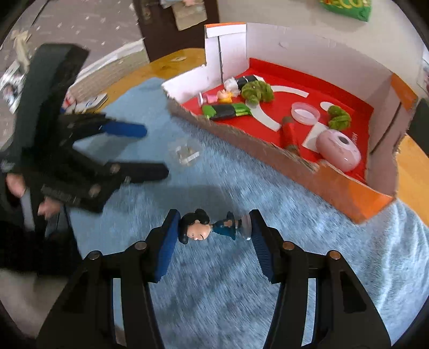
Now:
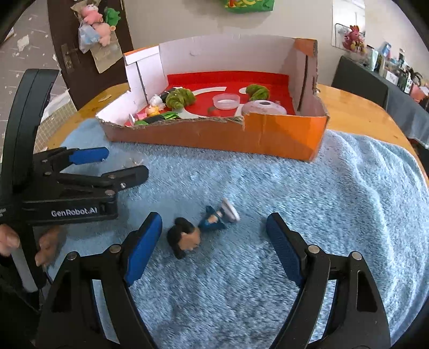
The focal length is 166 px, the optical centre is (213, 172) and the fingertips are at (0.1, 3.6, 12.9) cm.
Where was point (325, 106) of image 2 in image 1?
[398, 178]
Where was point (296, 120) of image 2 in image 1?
[365, 190]
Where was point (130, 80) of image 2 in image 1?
[207, 55]
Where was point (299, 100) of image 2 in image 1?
[376, 144]
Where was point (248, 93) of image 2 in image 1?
[329, 114]
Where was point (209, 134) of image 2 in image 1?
[275, 157]
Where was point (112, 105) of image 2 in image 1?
[182, 77]
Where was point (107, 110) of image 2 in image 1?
[174, 81]
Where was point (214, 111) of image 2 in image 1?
[289, 123]
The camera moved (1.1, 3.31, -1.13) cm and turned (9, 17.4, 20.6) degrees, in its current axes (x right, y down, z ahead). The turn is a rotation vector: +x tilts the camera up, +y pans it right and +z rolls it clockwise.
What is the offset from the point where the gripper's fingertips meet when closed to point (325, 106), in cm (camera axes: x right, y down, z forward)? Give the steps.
Match in image 1: (398, 178)
Lens distortion: too large to triangulate
Depth by eye ≈ 11.9 cm
Right of the camera ≈ 10.3 cm
Down from the camera ≈ -6.1 cm
From the fingertips = (right, down, depth) − fingertips = (10.3, -6.1, 11.9) − (0.1, 3.6, 12.9) = (10.2, -9.7, -1.0) cm
Would the fingertips close on that exact spot? no
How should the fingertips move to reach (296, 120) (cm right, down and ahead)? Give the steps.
Match in image 1: (365, 190)
Lens distortion: significant, but it mostly cancels in the depth
Corrected for the turn = (365, 190) rotated by (-9, -17.4, -20.6) degrees = (293, 173)
Shift in y = 173 − 120 = 53 px
Pixels from centre = 173 − 172 = 1 px
Depth = (focal length × move down − pixels from centre × move ahead) / shift = (166 × 3.31 − 1 × (-1.13)) / 53 = (549.46 − (-1.13)) / 53 = 550.59 / 53 = 10.4 cm
Right of the camera ≈ 5.9 cm
Down from the camera ≈ -3.7 cm
From the fingertips = (right, down, depth) − fingertips = (5.9, -3.7, 10.4) − (0.1, 3.6, 12.9) = (5.8, -7.3, -2.5) cm
Would the fingertips close on that exact spot? no
